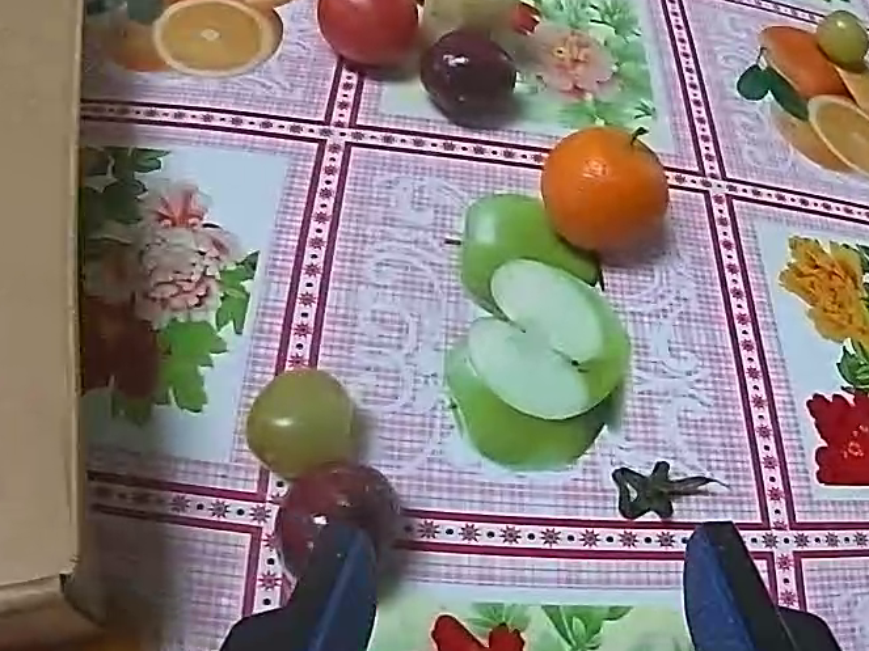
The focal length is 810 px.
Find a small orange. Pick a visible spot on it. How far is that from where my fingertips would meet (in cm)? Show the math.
Where the fingertips would meet: at (526, 544), depth ≈ 13.1 cm
Small orange: at (600, 181), depth ≈ 21.6 cm
Forward = object depth - fingertip depth = 21.6 - 13.1 = 8.5 cm
Right of the fingertips ≈ 2.0 cm
Down from the fingertips ≈ -7.6 cm
Straight-line distance = √(forward² + right² + down²) = √(8.5² + 2.0² + (-7.6)²) = 11.6 cm
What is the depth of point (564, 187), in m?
0.219
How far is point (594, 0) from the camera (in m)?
0.306
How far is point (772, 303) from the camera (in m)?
0.241
